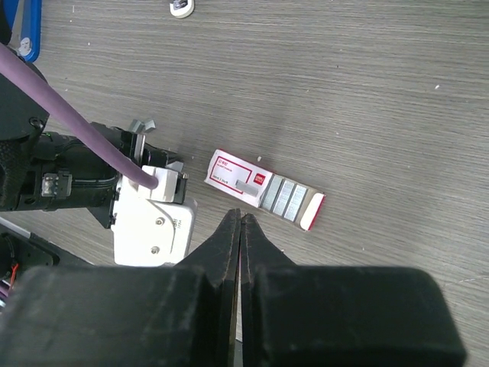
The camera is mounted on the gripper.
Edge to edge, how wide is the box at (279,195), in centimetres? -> 3.8 cm.
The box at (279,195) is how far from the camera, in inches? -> 11.7 in.
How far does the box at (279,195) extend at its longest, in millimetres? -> 123 mm.
